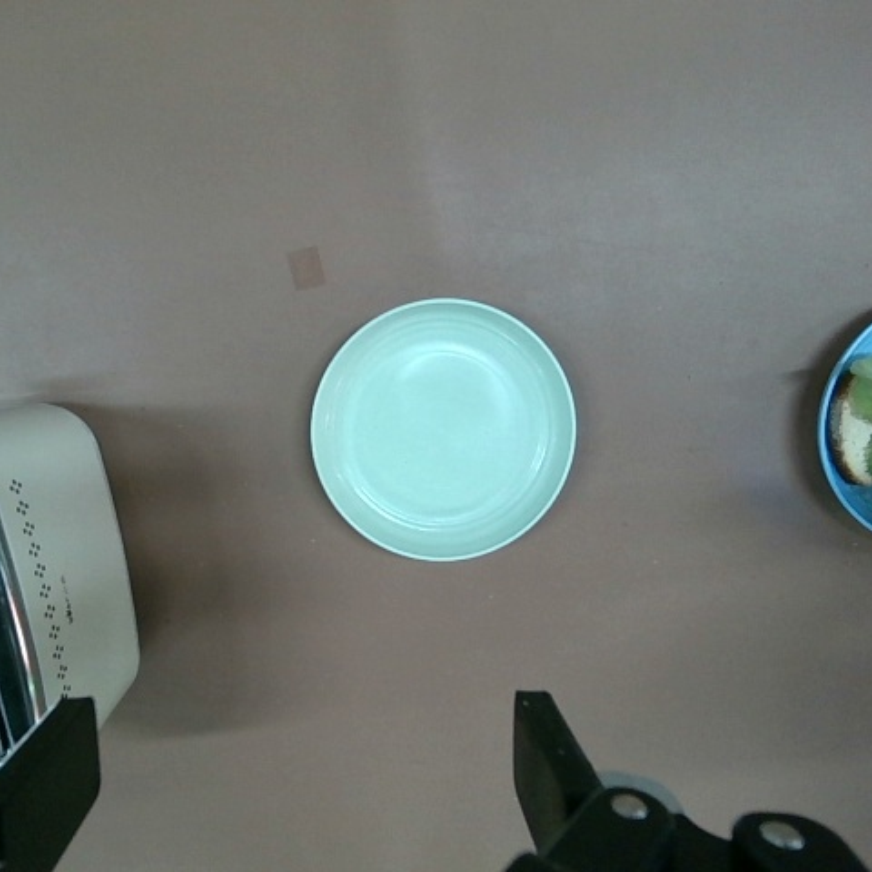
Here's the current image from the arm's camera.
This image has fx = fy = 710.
Q: narrower than 16 inches, the mint-green plate? (Y/N)
A: Y
